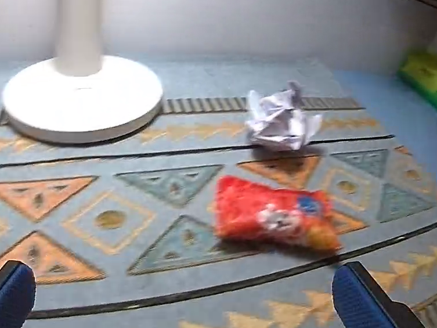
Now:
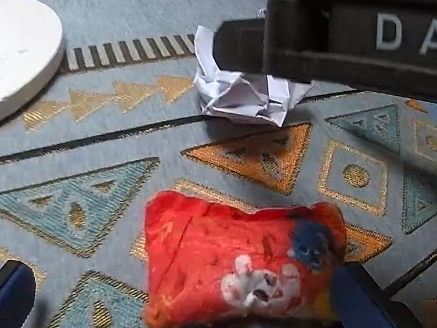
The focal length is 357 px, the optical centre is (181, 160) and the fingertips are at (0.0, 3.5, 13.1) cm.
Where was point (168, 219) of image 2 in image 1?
[229, 190]
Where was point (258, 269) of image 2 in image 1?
[278, 209]
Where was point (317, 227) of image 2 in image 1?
[314, 199]
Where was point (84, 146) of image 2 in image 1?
[178, 155]
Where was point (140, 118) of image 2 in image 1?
[212, 144]
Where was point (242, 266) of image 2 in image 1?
[269, 207]
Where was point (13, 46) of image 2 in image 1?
[128, 90]
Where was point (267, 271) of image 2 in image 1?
[282, 211]
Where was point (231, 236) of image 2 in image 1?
[264, 195]
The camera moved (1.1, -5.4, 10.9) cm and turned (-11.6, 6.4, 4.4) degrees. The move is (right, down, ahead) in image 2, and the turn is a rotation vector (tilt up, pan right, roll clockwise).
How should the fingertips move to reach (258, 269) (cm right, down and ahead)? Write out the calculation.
In image 1: (278, 209)
Lens distortion: small
Corrected for the turn = (278, 209) rotated by (11.6, -6.4, -4.4) degrees = (236, 130)
Parallax in y = 130 − 269 = -139 px
Pixels from centre = 130 − 160 = -30 px
Depth = (focal length × move down − pixels from centre × move ahead) / parallax = (357 × (-5.4) − (-30) × 10.9) / (-139) = (-1927.8 − (-327)) / (-139) = -1600.8 / (-139) = 11.5 cm
Right of the camera ≈ 2.6 cm
Down from the camera ≈ 3.7 cm
From the fingertips = (right, down, depth) − fingertips = (2.6, 3.7, 11.5) − (0.0, 3.5, 13.1) = (2.6, 0.2, -1.6) cm
Is that point where the fingertips would close? maybe
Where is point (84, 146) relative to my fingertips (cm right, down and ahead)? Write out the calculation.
In image 1: (178, 155)
Lens distortion: small
Corrected for the turn = (178, 155) rotated by (11.6, -6.4, -4.4) degrees = (134, 83)
Parallax in y = 83 − 146 = -63 px
Pixels from centre = 83 − 160 = -77 px
Depth = (focal length × move down − pixels from centre × move ahead) / parallax = (357 × (-5.4) − (-77) × 10.9) / (-63) = (-1927.8 − (-839.3)) / (-63) = -1088.5 / (-63) = 17.3 cm
Right of the camera = (x − centre x) × depth / focal length = (84 − 181) × 17.3 / 357 = -4.7 cm
Down from the camera = (y − centre y) × depth / focal length = (146 − 160) × 17.3 / 357 = -0.7 cm
From the fingertips = (right, down, depth) − fingertips = (-4.7, -0.7, 17.3) − (0.0, 3.5, 13.1) = (-4.7, -4.2, 4.2) cm
Is that point where the fingertips would close? no
